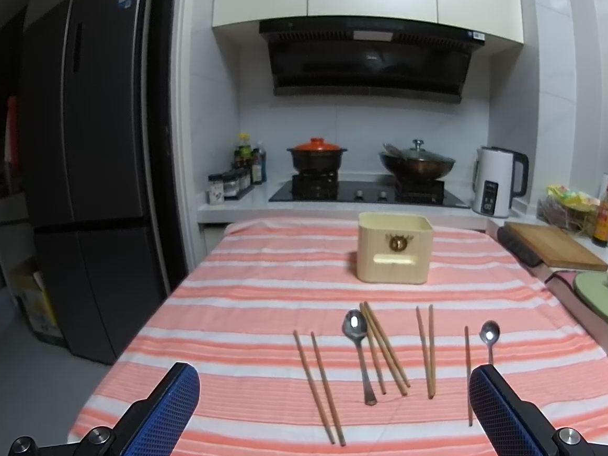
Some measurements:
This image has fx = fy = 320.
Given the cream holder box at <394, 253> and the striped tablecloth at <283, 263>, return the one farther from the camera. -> the striped tablecloth
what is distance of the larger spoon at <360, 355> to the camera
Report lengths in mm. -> around 488 millimeters
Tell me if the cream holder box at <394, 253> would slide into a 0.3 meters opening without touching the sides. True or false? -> true
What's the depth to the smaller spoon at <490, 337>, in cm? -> around 50.9 centimeters
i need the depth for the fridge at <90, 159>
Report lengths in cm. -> around 93.6 centimeters
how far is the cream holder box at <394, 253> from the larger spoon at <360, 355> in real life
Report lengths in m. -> around 0.270 meters
